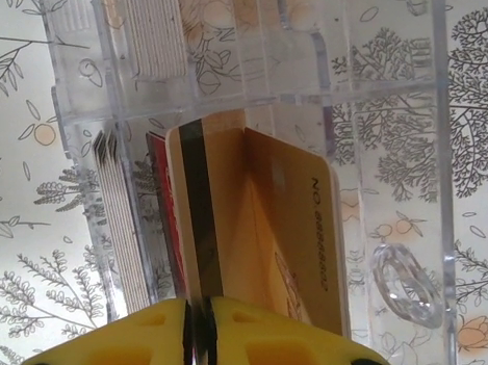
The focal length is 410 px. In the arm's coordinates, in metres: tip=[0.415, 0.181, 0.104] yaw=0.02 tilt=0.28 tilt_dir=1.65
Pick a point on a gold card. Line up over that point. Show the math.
Gold card: at (285, 224)
Spot straight below the gripper: (199, 208)
Offset right in the picture ~ 0.022 m
Offset up in the picture ~ 0.018 m, after correcting for the viewing angle (in raw pixels, the point is below the landing spot)
Picture right, in the arm's axes = (cos(yaw), sin(yaw)) = (cos(0.02), sin(0.02)) = (1.000, 0.020)
Picture up, in the arm's axes = (-sin(yaw), cos(yaw)) = (-0.020, 1.000)
Move = offset right * picture right + offset up * picture up = 0.022 * (1.000, 0.020) + 0.018 * (-0.020, 1.000) = (0.022, 0.018) m
Target = tip + move = (0.415, 0.181) + (0.022, 0.018) = (0.437, 0.199) m
Distance to move = sqrt(0.022**2 + 0.018**2) = 0.028 m
Lined up before the move (within 0.02 m)? 0.028 >= 0.02, so no
